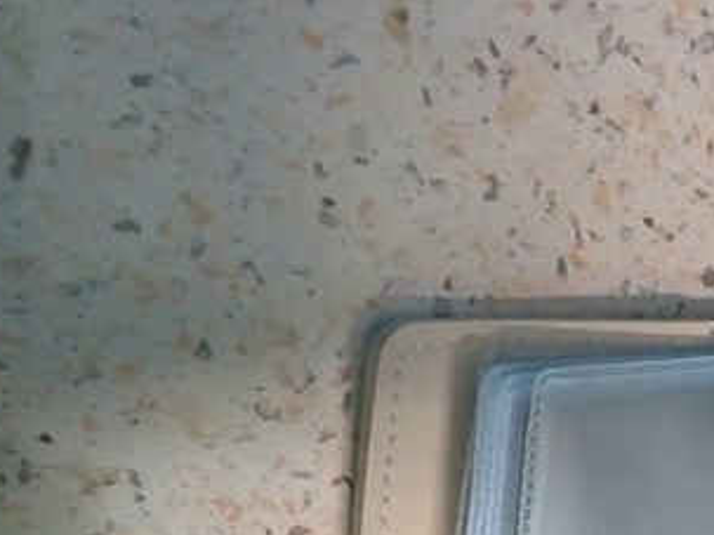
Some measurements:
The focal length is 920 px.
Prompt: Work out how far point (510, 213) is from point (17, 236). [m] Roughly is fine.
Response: 0.06 meters

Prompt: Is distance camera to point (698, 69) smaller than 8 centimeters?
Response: nope

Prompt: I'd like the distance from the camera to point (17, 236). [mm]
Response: 103 millimeters

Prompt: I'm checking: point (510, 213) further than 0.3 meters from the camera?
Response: nope

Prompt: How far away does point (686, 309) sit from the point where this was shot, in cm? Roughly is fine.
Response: 15 centimeters

